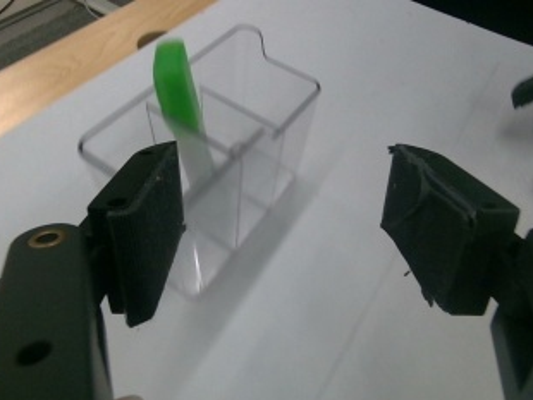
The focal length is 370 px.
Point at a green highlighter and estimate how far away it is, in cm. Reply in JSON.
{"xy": [188, 102], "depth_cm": 19.0}
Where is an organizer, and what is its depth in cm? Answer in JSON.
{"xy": [258, 96], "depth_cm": 25.2}
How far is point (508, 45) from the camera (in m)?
0.422
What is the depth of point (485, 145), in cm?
32.7
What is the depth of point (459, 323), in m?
0.233
